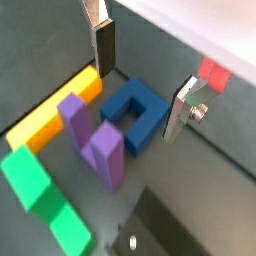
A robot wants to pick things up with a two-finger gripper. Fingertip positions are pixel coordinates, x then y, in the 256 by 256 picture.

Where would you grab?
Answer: [[80, 166], [120, 128]]

